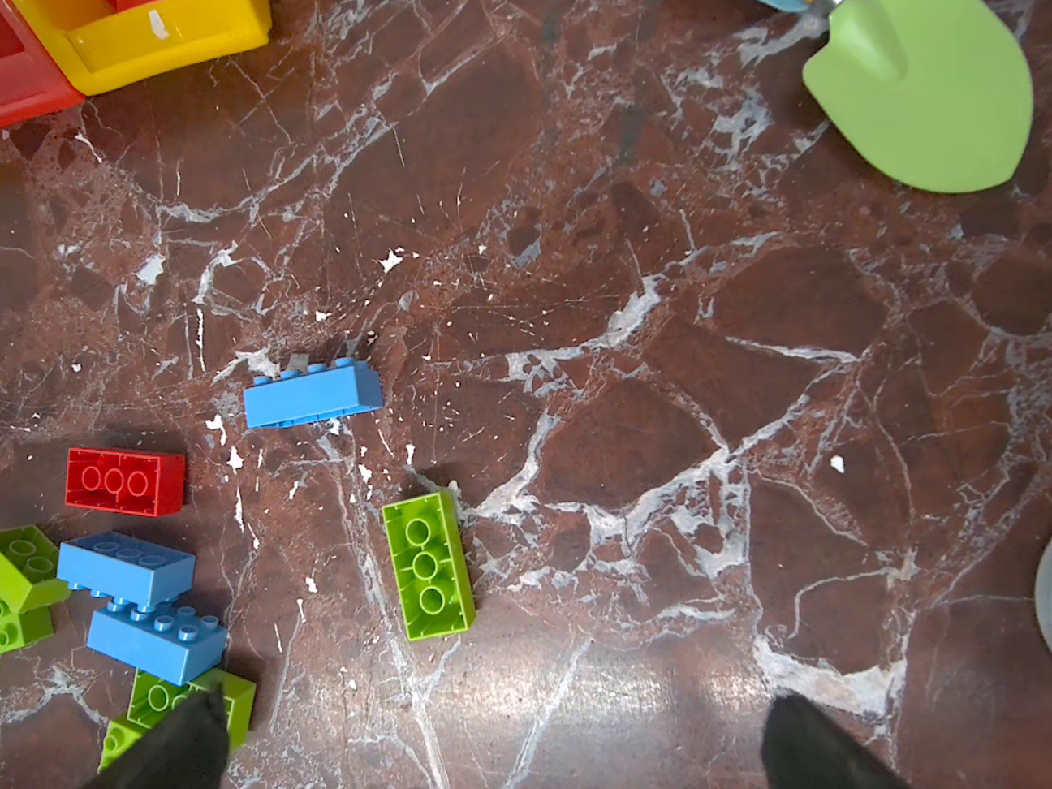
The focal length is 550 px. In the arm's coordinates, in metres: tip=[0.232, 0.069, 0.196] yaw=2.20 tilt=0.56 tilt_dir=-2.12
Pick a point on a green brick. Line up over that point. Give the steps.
Green brick: pixel (428, 566)
Spot straight below the gripper: (568, 531)
Offset right in the image ≈ -0.069 m
Offset up in the image ≈ -0.017 m
Image right, in the arm's axes = (cos(yaw), sin(yaw)) = (cos(2.20), sin(2.20)) = (-0.589, 0.808)
Image up, in the arm's axes = (-sin(yaw), cos(yaw)) = (-0.808, -0.589)
Move = offset right * image right + offset up * image up = -0.069 * (-0.589, 0.808) + (-0.017) * (-0.808, -0.589) = (0.054, -0.046) m
New position = tip + move = (0.232, 0.069) + (0.054, -0.046) = (0.286, 0.023) m
Length of the move = sqrt(0.054^2 + (-0.046)^2) = 0.071 m
Already lined up (within 0.02 m)? 0.071 >= 0.02, so no
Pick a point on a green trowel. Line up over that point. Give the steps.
Green trowel: pixel (927, 84)
Spot straight below the gripper: (568, 531)
Offset right in the image ≈ 0.162 m
Offset up in the image ≈ 0.192 m
Image right, in the arm's axes = (cos(yaw), sin(yaw)) = (cos(2.20), sin(2.20)) = (-0.589, 0.808)
Image up, in the arm's axes = (-sin(yaw), cos(yaw)) = (-0.808, -0.589)
Move = offset right * image right + offset up * image up = 0.162 * (-0.589, 0.808) + 0.192 * (-0.808, -0.589) = (-0.251, 0.018) m
New position = tip + move = (0.232, 0.069) + (-0.251, 0.018) = (-0.019, 0.087) m
Length of the move = sqrt((-0.251)^2 + 0.018^2) = 0.252 m
Already lined up (within 0.02 m)? 0.252 >= 0.02, so no
